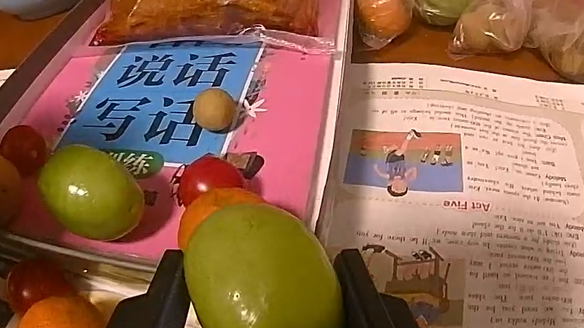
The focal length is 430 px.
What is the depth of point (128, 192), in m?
0.174
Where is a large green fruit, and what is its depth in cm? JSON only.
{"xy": [263, 287], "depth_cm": 9.2}
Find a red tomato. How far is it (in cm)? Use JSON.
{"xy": [36, 283], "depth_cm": 15.9}
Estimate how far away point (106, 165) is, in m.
0.175
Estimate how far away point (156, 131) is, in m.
0.242
